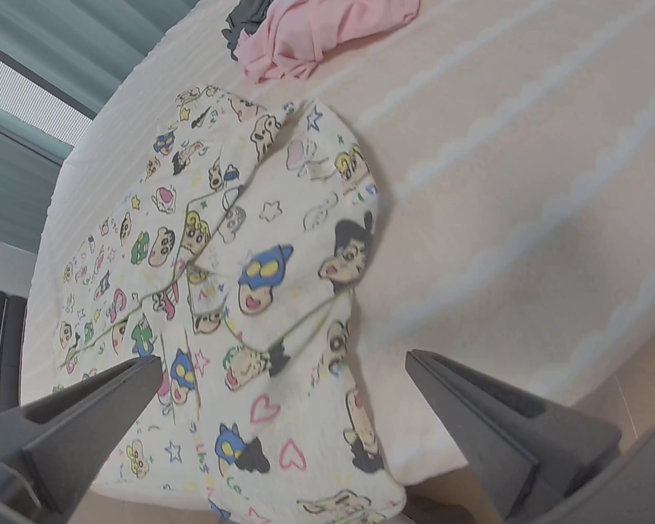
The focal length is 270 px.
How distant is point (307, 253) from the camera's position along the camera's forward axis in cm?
18.1

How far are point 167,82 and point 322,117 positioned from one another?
0.560 m

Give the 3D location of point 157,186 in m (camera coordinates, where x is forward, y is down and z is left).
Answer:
(0.327, -0.106, 0.244)

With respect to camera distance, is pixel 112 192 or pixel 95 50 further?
pixel 95 50

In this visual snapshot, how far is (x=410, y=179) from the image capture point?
0.609 feet

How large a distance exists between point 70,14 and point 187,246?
1.645 m

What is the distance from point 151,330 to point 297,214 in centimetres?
19.7

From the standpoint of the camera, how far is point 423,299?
164mm

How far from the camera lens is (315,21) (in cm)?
22.6

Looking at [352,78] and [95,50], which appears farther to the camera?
[95,50]

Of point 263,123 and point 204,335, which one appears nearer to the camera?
point 204,335

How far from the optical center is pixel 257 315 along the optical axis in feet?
0.596

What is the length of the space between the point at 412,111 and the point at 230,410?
0.273 meters

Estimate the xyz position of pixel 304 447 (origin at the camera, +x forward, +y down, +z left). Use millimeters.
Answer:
(162, 123, 11)

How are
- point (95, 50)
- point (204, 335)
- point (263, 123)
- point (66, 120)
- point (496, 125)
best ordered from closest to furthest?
point (496, 125)
point (204, 335)
point (263, 123)
point (95, 50)
point (66, 120)

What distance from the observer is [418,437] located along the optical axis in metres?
0.147

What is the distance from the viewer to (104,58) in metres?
0.859

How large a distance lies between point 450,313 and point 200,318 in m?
0.189

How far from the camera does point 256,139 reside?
0.780ft

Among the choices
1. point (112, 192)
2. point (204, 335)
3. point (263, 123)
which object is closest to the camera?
point (204, 335)

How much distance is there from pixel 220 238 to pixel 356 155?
14.7 cm

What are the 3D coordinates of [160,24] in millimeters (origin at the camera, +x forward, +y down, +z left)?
(883, -1228, 822)

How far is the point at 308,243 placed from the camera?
185 millimetres
